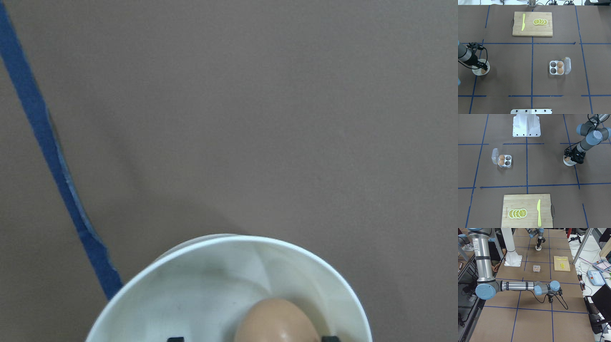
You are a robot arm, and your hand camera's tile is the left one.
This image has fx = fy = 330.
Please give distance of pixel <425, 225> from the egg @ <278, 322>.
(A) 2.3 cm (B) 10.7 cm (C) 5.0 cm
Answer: (B)
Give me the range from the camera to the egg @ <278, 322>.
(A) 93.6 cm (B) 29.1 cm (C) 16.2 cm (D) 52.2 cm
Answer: (C)
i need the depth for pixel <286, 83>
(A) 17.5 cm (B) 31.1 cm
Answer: (A)
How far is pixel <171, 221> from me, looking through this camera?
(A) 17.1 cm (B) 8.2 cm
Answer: (A)
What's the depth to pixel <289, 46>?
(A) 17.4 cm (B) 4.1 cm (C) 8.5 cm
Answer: (A)
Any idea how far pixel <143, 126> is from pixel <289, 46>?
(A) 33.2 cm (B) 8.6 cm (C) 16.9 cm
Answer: (B)
